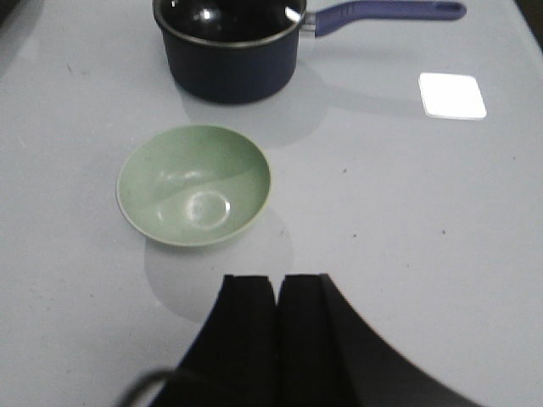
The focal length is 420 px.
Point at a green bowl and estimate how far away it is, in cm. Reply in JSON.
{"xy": [193, 186], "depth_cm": 43.6}
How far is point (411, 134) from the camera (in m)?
0.490
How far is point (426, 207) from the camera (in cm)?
43.1
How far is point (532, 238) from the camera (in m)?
0.415
